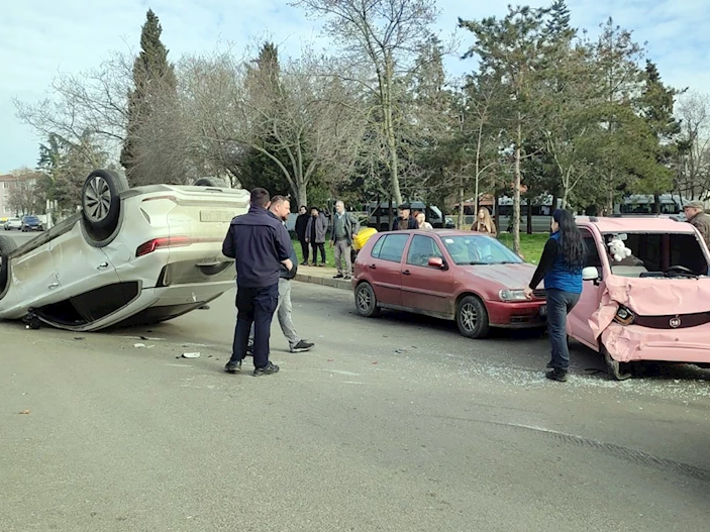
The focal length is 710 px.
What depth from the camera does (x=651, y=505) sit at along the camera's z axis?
4.04m

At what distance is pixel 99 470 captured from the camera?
447 centimetres

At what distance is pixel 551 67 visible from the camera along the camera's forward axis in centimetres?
2074

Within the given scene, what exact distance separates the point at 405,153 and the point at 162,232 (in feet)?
66.3

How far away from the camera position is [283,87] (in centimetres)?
2915

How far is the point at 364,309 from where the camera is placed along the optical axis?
37.7 feet

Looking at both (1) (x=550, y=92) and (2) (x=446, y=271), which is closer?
(2) (x=446, y=271)

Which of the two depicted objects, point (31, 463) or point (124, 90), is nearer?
point (31, 463)

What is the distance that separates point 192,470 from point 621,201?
141 ft

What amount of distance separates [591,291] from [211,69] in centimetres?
2560

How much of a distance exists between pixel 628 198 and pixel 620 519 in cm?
4714

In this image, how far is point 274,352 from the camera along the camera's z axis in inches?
329

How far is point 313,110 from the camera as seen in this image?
28.3 m

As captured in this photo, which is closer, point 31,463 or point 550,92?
point 31,463

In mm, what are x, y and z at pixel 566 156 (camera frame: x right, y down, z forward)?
(8118, -4196, 27443)

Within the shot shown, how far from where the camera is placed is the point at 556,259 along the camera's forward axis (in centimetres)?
696

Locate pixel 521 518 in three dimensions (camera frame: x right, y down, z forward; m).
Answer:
(0.89, 1.35, 3.81)

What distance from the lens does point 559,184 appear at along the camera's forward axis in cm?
3751

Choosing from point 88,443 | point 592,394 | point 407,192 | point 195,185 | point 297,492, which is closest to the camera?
point 297,492

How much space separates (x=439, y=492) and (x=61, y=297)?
263 inches

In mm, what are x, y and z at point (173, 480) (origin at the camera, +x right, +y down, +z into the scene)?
(-1104, 1300, 4317)

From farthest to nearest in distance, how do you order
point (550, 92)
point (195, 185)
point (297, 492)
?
point (550, 92), point (195, 185), point (297, 492)

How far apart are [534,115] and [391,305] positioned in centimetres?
1280
